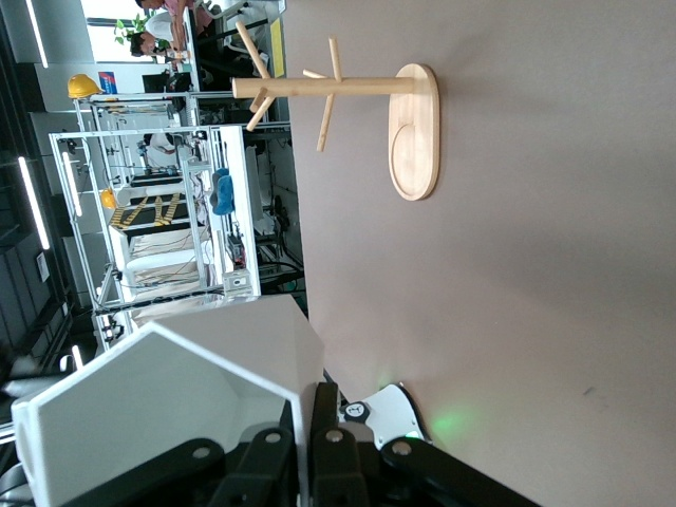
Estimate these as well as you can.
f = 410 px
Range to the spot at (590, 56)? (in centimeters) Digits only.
39.7
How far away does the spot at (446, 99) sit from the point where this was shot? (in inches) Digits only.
23.9
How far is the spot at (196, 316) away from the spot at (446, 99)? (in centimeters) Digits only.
56.7
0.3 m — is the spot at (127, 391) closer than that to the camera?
Yes
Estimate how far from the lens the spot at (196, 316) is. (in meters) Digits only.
0.146
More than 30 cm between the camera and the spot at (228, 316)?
No
